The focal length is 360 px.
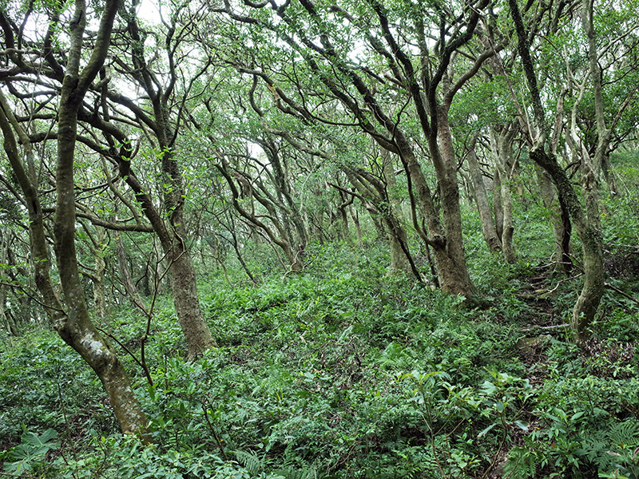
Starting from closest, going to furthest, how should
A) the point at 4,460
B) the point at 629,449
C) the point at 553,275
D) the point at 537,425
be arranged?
1. the point at 629,449
2. the point at 537,425
3. the point at 4,460
4. the point at 553,275

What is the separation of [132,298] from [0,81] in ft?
13.2

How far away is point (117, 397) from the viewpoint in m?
3.91

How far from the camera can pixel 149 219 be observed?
674cm

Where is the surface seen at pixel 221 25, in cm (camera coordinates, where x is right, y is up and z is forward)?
(-235, 514, 870)

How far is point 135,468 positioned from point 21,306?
19.9 metres

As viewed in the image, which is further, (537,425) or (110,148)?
(110,148)

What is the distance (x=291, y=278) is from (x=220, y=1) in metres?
8.66

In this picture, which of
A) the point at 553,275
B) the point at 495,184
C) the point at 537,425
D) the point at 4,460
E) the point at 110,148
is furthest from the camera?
the point at 495,184

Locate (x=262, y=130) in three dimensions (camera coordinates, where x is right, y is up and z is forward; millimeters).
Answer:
(-2066, 3944, 13133)

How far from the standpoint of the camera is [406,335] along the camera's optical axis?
19.1 ft

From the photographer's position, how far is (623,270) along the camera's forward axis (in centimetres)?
677

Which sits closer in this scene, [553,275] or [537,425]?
[537,425]

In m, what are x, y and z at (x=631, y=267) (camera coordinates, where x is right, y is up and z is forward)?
(5.79, -0.51, 6.74)

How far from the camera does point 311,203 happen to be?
66.2ft

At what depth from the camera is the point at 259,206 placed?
26.0m

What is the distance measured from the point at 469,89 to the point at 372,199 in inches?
157

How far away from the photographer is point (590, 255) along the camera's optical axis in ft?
15.1

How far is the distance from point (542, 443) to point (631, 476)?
1.97ft

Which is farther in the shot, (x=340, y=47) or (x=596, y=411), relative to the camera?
(x=340, y=47)

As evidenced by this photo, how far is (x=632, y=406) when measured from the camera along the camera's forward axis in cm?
338

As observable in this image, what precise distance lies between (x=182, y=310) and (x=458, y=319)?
17.3 feet

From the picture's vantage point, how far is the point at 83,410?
5695 millimetres
